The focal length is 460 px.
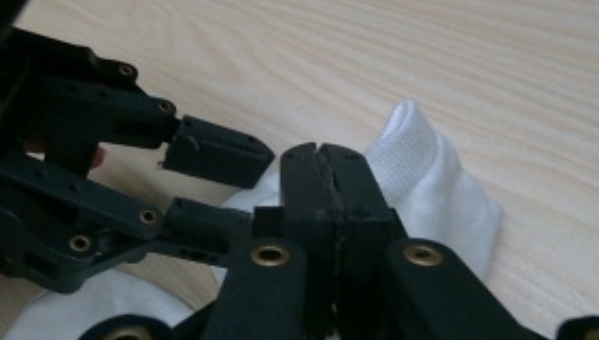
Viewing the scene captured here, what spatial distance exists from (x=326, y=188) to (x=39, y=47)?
131 millimetres

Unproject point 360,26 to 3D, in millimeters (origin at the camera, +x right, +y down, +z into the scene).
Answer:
(33, -78, 249)

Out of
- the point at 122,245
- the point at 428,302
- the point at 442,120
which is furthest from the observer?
the point at 442,120

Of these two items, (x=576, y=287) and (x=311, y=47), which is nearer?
(x=576, y=287)

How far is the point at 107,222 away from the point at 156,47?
0.544ft

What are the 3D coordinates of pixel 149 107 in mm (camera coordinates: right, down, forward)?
(-57, -24, 173)

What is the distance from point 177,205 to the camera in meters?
0.150

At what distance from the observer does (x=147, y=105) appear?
0.173 metres

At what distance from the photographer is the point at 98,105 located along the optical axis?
0.161 meters

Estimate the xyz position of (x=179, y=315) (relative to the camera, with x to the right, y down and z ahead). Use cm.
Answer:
(-4.5, 5.5, 17.4)

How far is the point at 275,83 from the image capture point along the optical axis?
0.237 meters

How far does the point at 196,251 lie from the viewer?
0.158 metres

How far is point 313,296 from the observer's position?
7.8 cm

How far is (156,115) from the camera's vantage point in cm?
17.3

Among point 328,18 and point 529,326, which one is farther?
point 328,18

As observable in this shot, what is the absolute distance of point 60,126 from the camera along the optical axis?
0.161 meters

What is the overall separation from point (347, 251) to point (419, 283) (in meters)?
0.014

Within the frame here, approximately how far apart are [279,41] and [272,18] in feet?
0.073

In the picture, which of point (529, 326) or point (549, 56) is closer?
point (529, 326)

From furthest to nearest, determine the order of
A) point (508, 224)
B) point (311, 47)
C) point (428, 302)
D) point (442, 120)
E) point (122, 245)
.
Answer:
point (311, 47), point (442, 120), point (508, 224), point (122, 245), point (428, 302)

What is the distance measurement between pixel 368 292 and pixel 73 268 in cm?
9.0

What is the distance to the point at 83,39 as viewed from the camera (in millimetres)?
292

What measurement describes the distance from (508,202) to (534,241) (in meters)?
0.017
